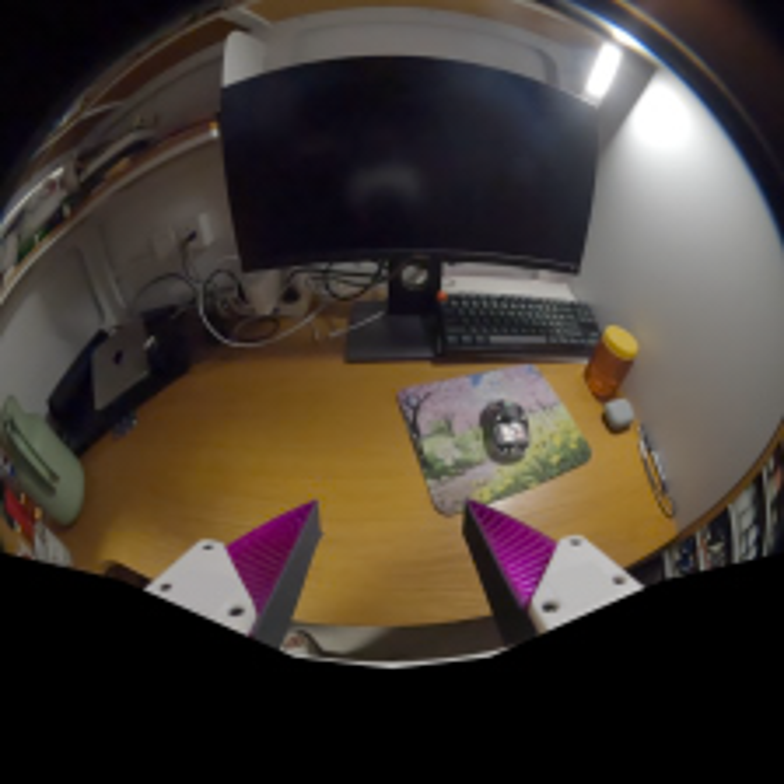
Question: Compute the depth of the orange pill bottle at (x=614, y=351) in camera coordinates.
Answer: 41 centimetres

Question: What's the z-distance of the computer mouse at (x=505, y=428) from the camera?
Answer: 40 centimetres

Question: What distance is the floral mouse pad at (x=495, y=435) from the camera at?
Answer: 40 centimetres

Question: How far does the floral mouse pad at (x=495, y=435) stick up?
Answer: 4 centimetres

